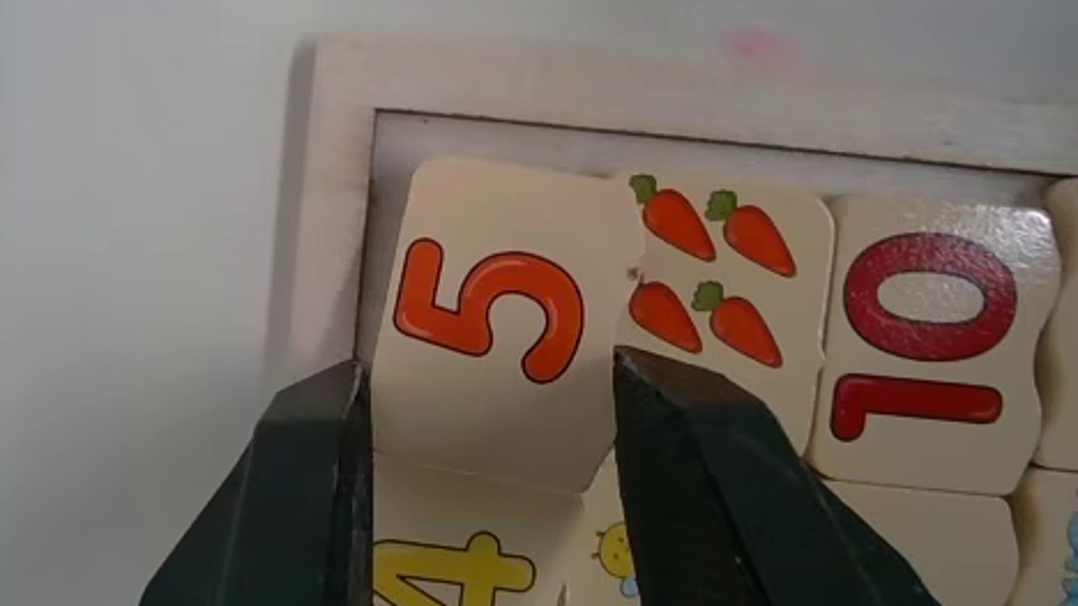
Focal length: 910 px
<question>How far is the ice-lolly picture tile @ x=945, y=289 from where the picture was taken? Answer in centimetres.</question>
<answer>10.9 centimetres or so.</answer>
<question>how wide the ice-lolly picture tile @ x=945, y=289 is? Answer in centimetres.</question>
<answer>Best guess: 2.6 centimetres.</answer>
